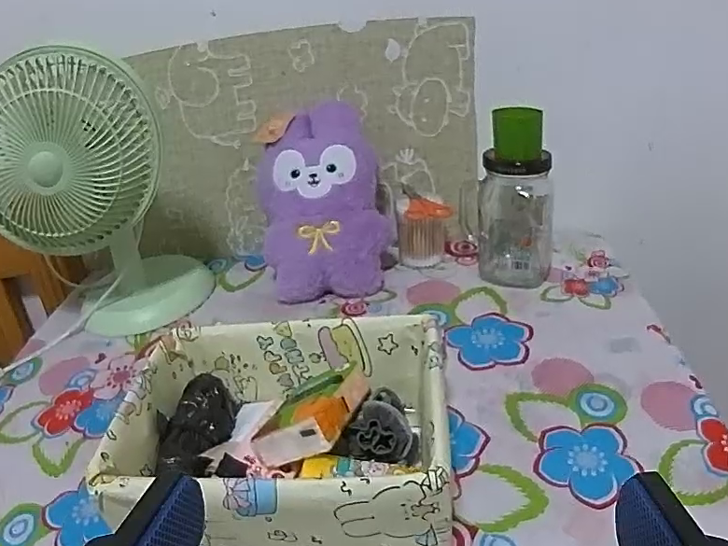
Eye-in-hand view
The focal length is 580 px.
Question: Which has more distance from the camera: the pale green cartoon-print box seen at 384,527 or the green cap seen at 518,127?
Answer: The green cap

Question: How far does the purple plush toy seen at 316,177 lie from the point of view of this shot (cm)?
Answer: 59.6 centimeters

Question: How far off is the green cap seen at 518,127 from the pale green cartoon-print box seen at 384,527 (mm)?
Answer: 413 millimeters

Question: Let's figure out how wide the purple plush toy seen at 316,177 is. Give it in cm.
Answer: 12.4 centimeters

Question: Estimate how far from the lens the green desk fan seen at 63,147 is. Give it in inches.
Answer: 17.1 inches

